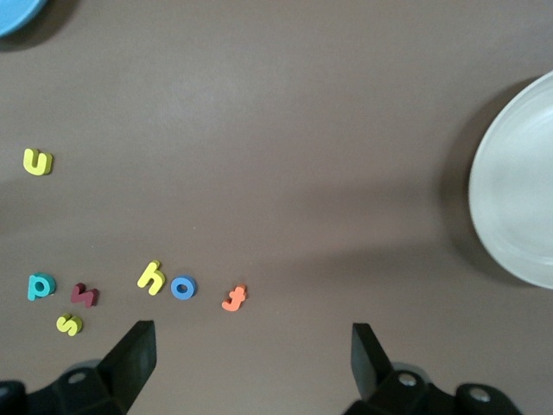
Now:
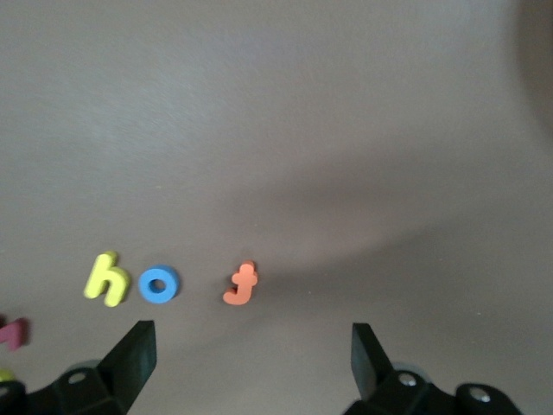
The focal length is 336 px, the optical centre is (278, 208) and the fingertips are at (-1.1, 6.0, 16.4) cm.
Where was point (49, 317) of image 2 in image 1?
[113, 292]
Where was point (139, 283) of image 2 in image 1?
[171, 284]
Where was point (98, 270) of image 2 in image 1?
[148, 271]
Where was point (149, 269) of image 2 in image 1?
[179, 277]
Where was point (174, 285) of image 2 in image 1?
[193, 290]
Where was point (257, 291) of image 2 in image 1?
[244, 304]
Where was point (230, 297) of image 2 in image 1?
[226, 305]
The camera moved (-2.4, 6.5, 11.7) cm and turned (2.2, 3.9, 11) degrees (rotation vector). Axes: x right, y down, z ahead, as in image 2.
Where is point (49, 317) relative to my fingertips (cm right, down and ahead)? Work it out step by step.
In image 1: (113, 292)
Lens distortion: small
With the camera's turn undone = (113, 292) rotated by (-2.2, -3.9, -11) degrees = (103, 343)
Shift in x = 103 - 49 = 54 px
Pixels from centre = 103 - 278 = -175 px
Depth = (focal length · move right - pixels from centre · move ahead) / shift = (336 · (-2.4) - (-175) · 11.7) / 54 = (-806.4 - (-2047.5)) / 54 = 1241.1 / 54 = 23.0 cm
Right of the camera ≈ -15.9 cm
Down from the camera ≈ 7.6 cm
From the fingertips = (right, down, depth) - fingertips = (-15.9, 7.6, 23.0) - (-1.1, 6.0, 16.4) = (-14.8, 1.6, 6.6) cm
Is that point where the fingertips would close? no
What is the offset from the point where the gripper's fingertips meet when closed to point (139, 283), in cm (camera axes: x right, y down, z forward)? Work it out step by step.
In image 1: (171, 284)
Lens distortion: small
With the camera's turn undone = (171, 284) rotated by (-2.2, -3.9, -11) degrees = (163, 322)
Shift in y = 322 - 283 = 39 px
Pixels from centre = 322 - 208 = 114 px
Depth = (focal length · move down - pixels from centre · move ahead) / shift = (336 · 6.5 - 114 · 11.7) / 39 = (2184 - 1333.8) / 39 = 850.2 / 39 = 21.8 cm
Right of the camera = (x - centre x) · depth / focal length = (139 - 278) · 21.8 / 336 = -9.0 cm
Down from the camera = (y - centre y) · depth / focal length = (283 - 208) · 21.8 / 336 = 4.9 cm
From the fingertips = (right, down, depth) - fingertips = (-9.0, 4.9, 21.8) - (-1.1, 6.0, 16.4) = (-7.9, -1.1, 5.4) cm
Is that point where the fingertips would close? no
